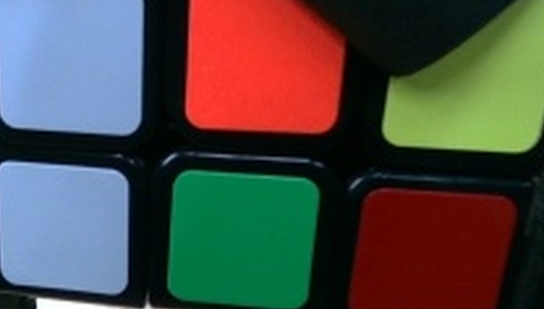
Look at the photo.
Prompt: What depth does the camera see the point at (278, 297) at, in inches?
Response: 2.6 in or so.

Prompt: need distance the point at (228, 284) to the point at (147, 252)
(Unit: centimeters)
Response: Roughly 1.0 cm.

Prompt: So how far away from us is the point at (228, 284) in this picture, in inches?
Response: Estimated at 2.6 in.

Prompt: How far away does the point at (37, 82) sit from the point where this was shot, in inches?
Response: 2.2 in or so.

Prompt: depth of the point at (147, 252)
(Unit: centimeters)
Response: Depth: 6.5 cm.

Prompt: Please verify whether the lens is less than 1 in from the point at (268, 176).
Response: No

